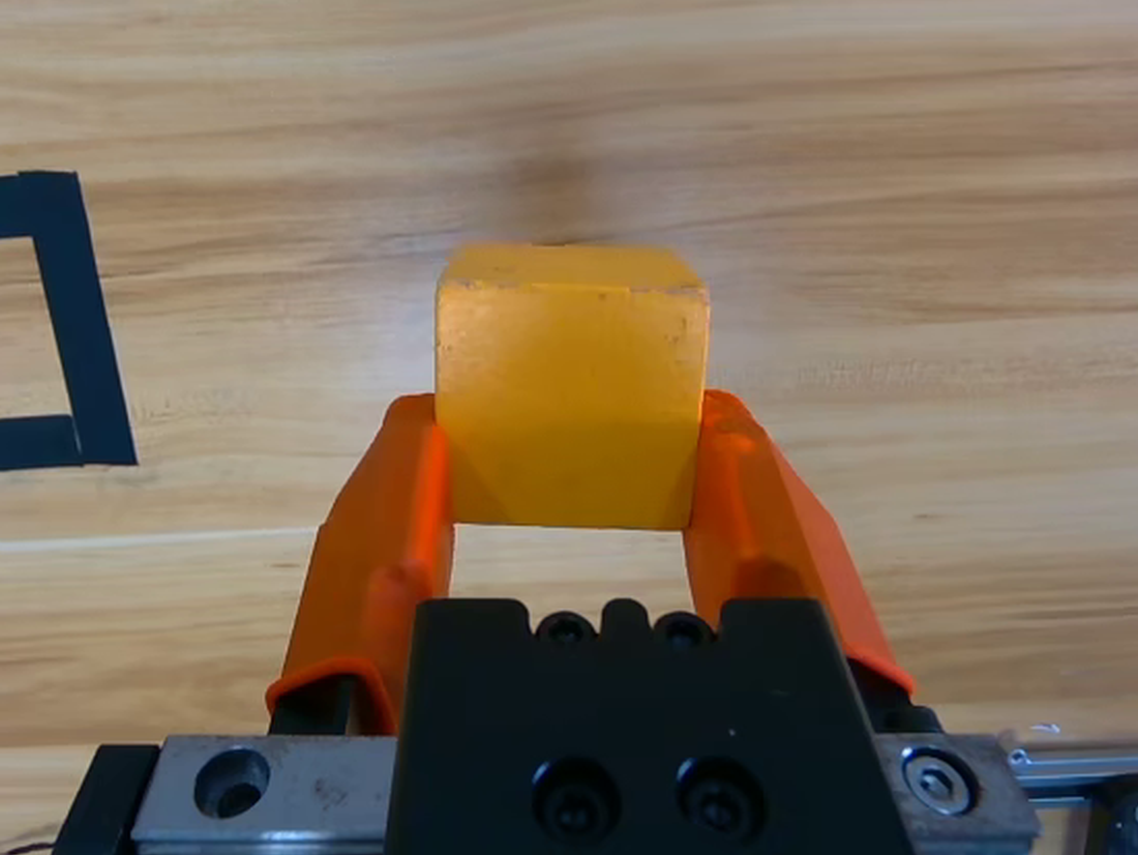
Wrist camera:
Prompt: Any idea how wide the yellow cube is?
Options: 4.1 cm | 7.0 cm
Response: 4.1 cm

